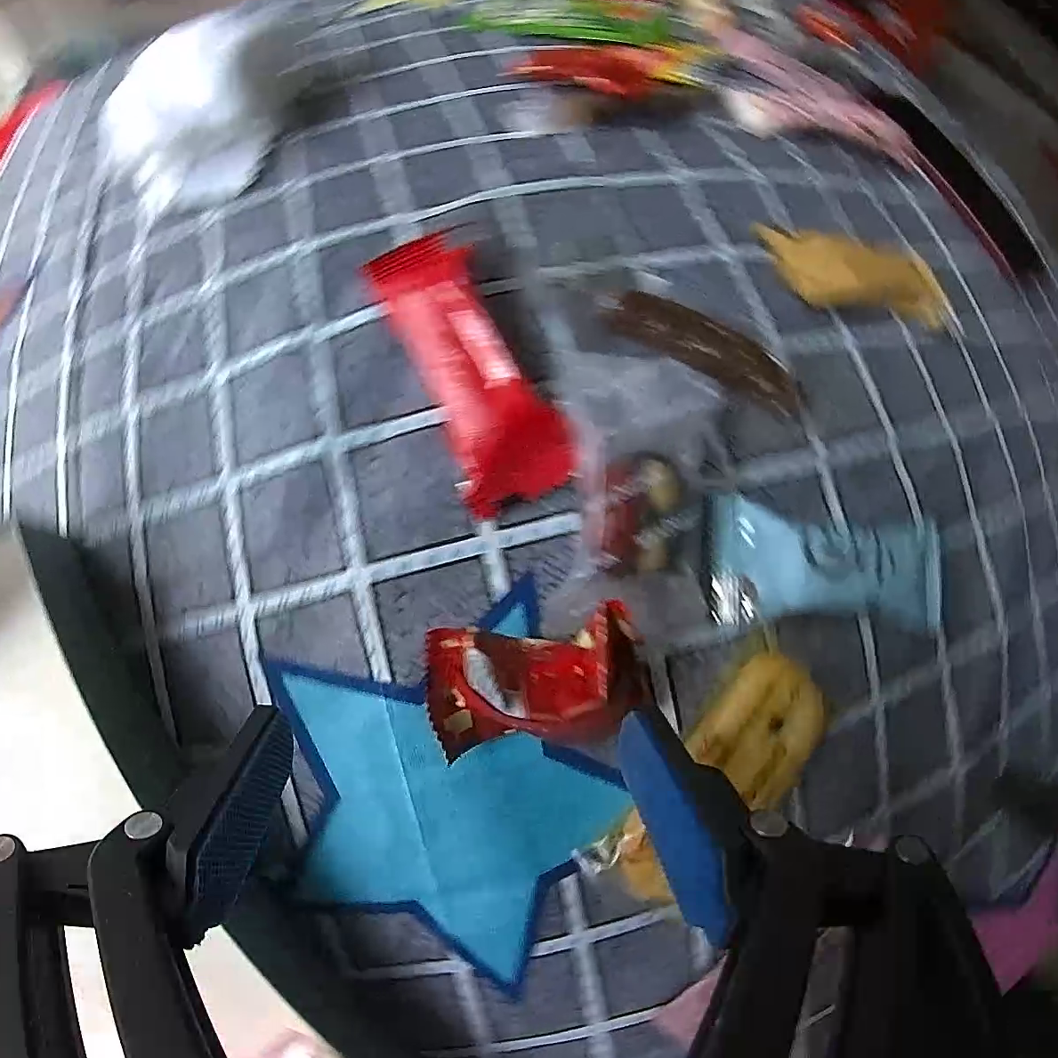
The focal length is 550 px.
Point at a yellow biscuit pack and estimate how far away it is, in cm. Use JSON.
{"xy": [763, 720], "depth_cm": 12.4}
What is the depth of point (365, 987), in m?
0.137
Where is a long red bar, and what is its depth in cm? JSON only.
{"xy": [478, 364], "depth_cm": 14.2}
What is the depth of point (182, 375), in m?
0.159
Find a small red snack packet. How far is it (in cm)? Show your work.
Position in the image: (529, 681)
Edges: (425, 700), (640, 666)
Apparent span = √((640 − 425)² + (700 − 666)²) = 218 px
Real span ≈ 5.6 cm
Depth = focal length × real span ÷ apparent span = 550 × 5.6 ÷ 218 = 14.1 cm
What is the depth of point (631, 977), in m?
0.132
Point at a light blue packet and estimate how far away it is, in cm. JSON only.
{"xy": [834, 562], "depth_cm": 13.4}
